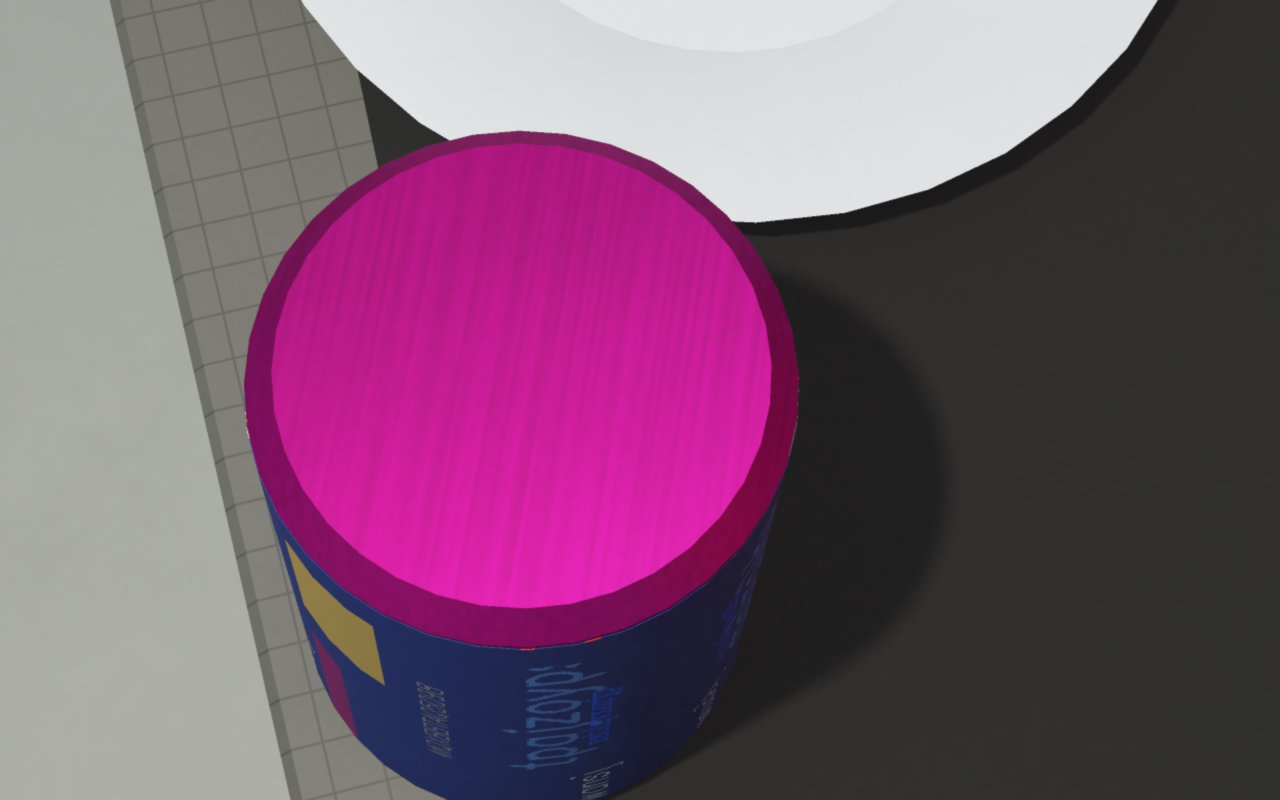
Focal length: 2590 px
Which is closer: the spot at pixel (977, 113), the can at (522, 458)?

the can at (522, 458)

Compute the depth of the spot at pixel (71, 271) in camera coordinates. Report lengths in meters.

1.185 m

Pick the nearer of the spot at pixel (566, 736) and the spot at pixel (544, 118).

the spot at pixel (566, 736)

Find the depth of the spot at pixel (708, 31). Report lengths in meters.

0.481 m

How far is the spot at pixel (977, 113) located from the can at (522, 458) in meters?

0.162 m

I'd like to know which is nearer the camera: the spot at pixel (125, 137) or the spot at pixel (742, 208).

the spot at pixel (742, 208)

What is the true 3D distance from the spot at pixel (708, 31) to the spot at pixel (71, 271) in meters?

0.755 m

